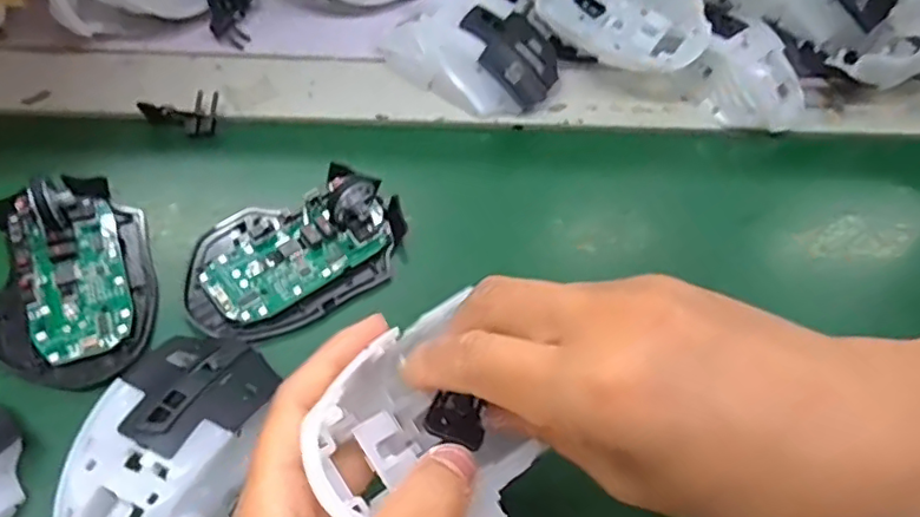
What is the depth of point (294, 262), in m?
0.316
